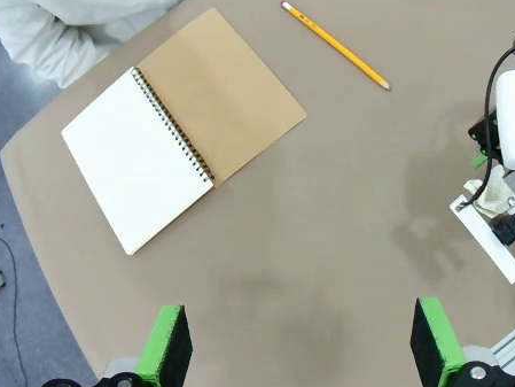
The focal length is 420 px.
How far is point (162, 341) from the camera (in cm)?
11.5
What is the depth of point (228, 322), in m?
0.467
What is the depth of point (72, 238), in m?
0.516
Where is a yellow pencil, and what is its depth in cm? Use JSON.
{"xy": [288, 7], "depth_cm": 50.7}
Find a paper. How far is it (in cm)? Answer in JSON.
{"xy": [219, 91], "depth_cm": 51.1}
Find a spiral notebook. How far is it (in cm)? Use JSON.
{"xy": [186, 116], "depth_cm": 51.3}
